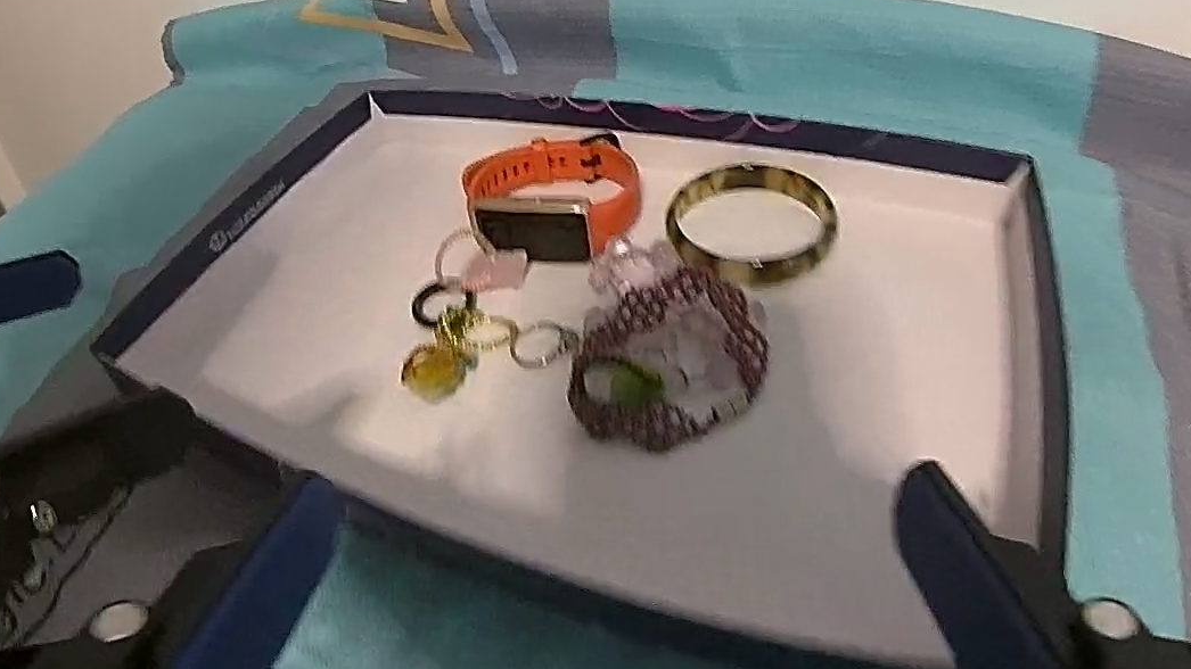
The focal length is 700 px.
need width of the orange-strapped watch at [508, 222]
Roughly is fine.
About 6 centimeters.
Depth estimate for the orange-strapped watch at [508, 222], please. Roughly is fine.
24 centimeters, roughly.
